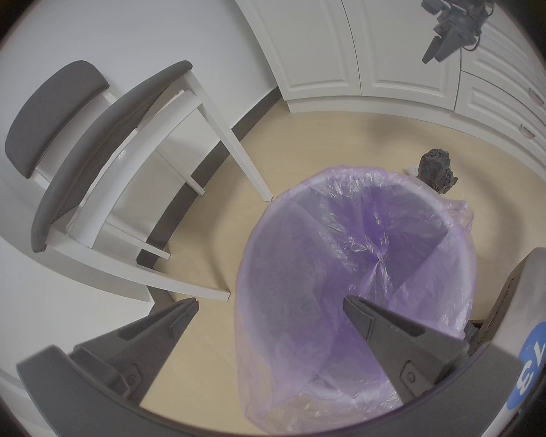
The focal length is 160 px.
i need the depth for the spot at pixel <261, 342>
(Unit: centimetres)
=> Roughly 11.6 cm from the viewpoint.
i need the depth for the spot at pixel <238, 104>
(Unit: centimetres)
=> Roughly 74.9 cm from the viewpoint.
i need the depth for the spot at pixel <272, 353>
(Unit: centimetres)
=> Roughly 10.9 cm from the viewpoint.
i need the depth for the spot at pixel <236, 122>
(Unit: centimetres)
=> Roughly 78.1 cm from the viewpoint.
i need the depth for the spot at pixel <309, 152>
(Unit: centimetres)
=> Roughly 57.8 cm from the viewpoint.
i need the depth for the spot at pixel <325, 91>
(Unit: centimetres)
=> Roughly 58.8 cm from the viewpoint.
